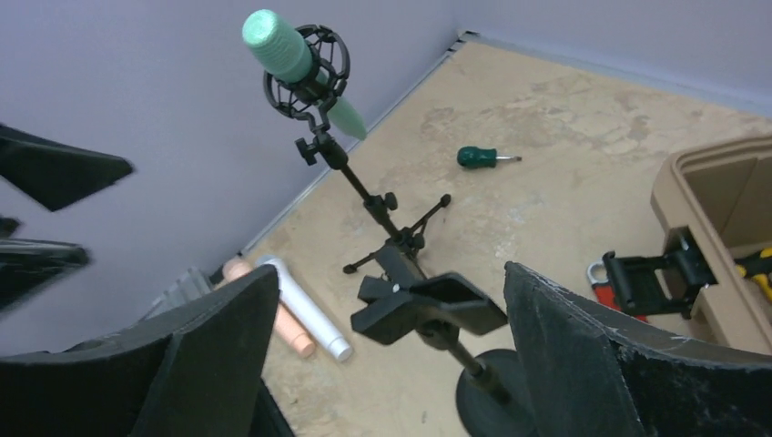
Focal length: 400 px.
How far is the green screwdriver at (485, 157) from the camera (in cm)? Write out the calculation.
Physical span ~ 9.5 cm
Endpoints: (457, 157), (520, 157)
Apparent span = 520 - 457 = 63 px
Depth = focal length * physical span / apparent span = 400 * 9.5 / 63 = 60.3 cm
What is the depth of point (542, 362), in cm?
10.9
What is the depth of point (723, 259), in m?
0.272
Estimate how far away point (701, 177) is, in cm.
33.1
